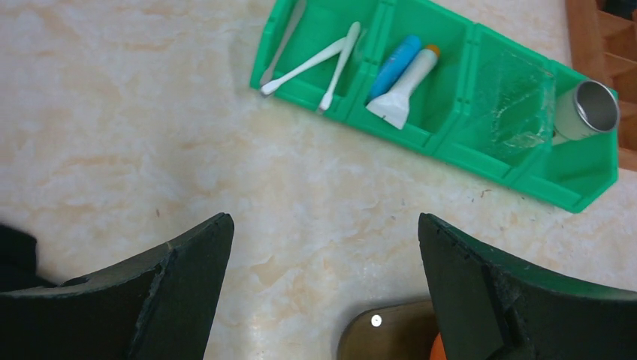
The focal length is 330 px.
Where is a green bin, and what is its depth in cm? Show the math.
Pixel: (578, 176)
Endpoints: (432, 157), (483, 25)
Size in pixels = √((483 − 432)² + (157 − 25)²) = 142 px
Real size ≈ 18.6 cm
Depth = focal length × real size ÷ size in pixels = 330 × 18.6 ÷ 142 = 43.2 cm
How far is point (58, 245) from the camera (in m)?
0.315
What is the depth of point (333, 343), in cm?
35.9
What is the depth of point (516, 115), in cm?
42.6
